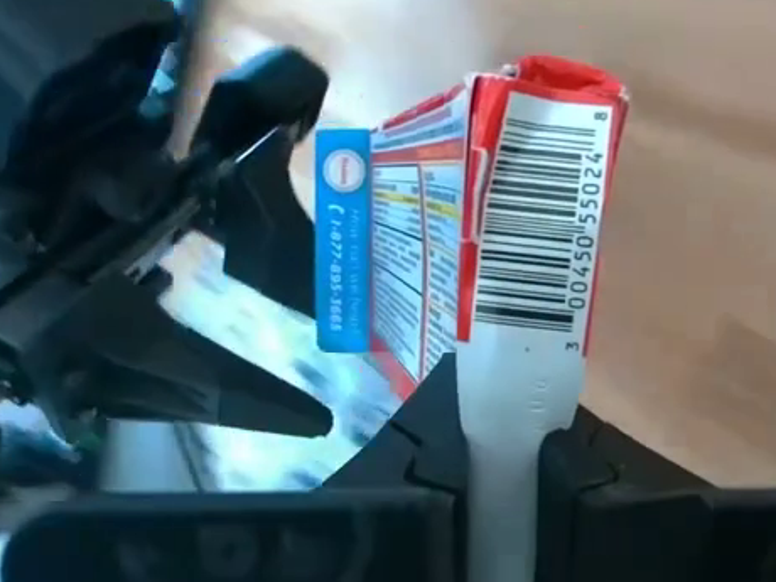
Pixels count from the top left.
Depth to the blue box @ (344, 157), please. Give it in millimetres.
146mm
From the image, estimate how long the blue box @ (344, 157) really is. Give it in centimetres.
6.0cm
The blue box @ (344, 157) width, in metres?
0.014m
